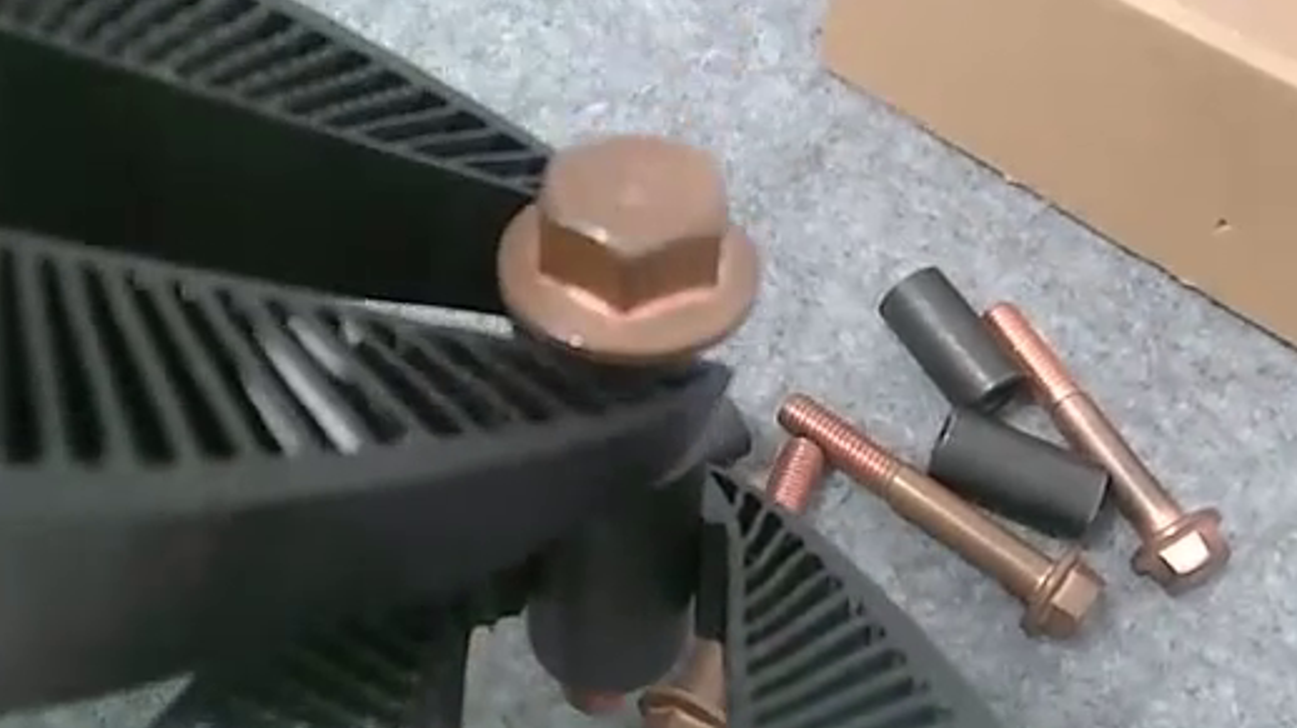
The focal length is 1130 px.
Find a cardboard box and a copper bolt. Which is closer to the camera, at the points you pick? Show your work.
Cardboard box: at (1210, 123), depth ≈ 25.2 cm
Copper bolt: at (1060, 591), depth ≈ 22.2 cm
Comparison: 22.2 < 25.2
Closer: copper bolt
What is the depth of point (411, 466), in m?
0.074
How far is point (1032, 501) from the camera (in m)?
0.237
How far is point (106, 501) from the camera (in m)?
0.063
